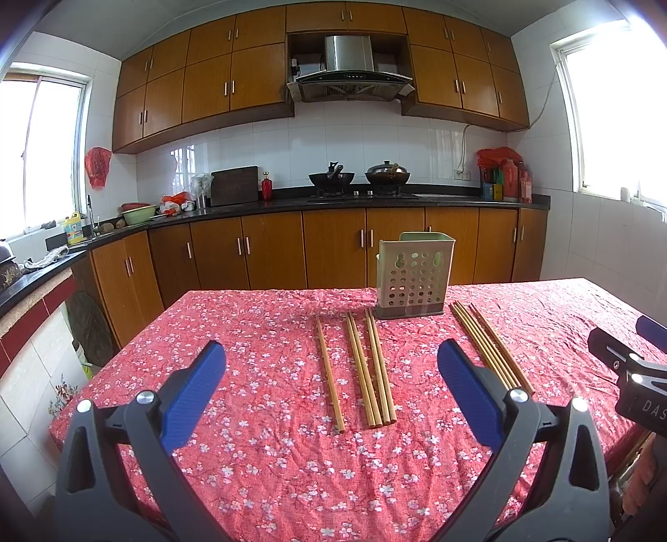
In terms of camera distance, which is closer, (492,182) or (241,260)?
(241,260)

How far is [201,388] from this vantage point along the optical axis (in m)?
0.08

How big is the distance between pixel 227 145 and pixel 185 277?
1.13 meters

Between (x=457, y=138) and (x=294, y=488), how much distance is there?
7.938ft

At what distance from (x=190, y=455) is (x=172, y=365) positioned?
173mm

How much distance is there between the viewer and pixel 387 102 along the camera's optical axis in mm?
1736

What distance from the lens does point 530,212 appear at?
1.47 meters

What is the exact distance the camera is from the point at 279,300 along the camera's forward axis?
52.8 centimetres

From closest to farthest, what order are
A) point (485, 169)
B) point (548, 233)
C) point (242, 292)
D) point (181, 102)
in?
point (242, 292) → point (181, 102) → point (548, 233) → point (485, 169)

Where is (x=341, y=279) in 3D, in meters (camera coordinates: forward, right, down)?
(1.606, 0.057, 0.044)

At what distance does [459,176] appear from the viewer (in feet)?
6.34

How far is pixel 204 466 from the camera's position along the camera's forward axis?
0.17m

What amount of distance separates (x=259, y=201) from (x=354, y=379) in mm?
1714

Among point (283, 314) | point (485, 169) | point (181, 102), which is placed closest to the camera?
point (283, 314)

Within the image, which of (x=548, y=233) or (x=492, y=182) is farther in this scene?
(x=492, y=182)

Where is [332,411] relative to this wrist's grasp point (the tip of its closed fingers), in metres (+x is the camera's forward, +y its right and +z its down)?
(0.121, 0.000, 0.118)

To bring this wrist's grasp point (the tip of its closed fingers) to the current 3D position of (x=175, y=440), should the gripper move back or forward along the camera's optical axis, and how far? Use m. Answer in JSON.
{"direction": "back", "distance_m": 0.071}

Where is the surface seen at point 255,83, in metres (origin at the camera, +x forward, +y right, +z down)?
(1.349, -0.529, -1.296)

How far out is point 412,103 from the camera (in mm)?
1506

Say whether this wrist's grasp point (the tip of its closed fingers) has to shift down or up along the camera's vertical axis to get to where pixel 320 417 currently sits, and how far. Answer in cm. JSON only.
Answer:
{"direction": "down", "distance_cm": 12.1}

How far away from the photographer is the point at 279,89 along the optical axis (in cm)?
137.7

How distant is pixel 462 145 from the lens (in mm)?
1844

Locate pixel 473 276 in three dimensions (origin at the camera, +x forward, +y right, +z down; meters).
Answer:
(1.626, 1.000, 0.032)

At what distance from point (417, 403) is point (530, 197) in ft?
6.72

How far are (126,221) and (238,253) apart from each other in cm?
122.4

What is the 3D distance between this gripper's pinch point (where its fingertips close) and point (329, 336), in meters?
0.28
